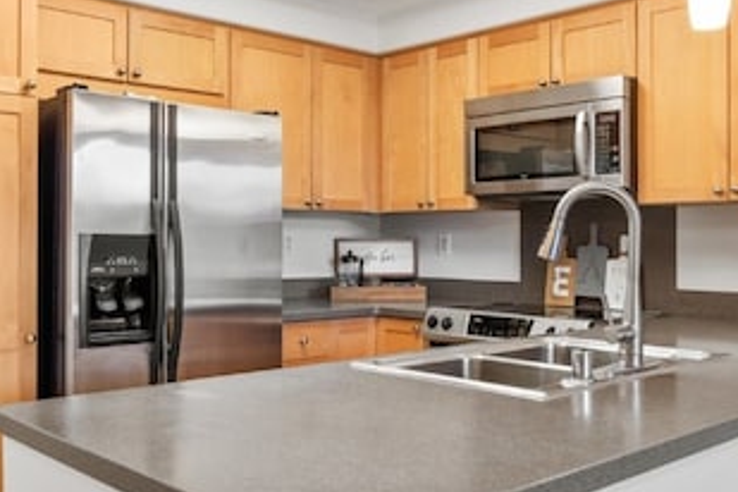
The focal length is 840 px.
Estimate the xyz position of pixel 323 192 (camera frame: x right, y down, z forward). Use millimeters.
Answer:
(-220, -259, 4039)

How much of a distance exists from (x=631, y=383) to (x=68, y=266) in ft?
5.78

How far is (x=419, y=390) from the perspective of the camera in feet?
5.61

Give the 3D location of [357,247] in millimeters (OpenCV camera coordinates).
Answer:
(-64, 6, 4429)

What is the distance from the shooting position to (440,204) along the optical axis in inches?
157

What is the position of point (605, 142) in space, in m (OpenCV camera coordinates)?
(0.92, -0.40, 3.28)

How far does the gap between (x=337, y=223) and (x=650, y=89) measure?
6.07ft

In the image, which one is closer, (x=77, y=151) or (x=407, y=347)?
(x=77, y=151)

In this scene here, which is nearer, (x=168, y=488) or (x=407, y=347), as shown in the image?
(x=168, y=488)

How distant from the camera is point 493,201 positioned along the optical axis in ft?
12.8

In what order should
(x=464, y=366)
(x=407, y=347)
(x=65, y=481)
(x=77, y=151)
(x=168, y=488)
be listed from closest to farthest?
(x=168, y=488), (x=65, y=481), (x=464, y=366), (x=77, y=151), (x=407, y=347)

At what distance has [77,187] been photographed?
8.80 feet

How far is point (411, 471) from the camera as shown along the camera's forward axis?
1.13 m

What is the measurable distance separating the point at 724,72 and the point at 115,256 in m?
2.21

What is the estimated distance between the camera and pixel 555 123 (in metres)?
3.44

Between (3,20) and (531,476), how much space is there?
229cm

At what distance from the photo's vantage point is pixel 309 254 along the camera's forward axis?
4.38m

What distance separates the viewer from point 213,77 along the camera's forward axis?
3.61 meters

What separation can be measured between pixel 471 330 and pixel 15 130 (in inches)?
74.5

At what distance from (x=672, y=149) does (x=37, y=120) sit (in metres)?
2.25

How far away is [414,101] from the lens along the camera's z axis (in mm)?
4117

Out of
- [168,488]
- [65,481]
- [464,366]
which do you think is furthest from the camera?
[464,366]
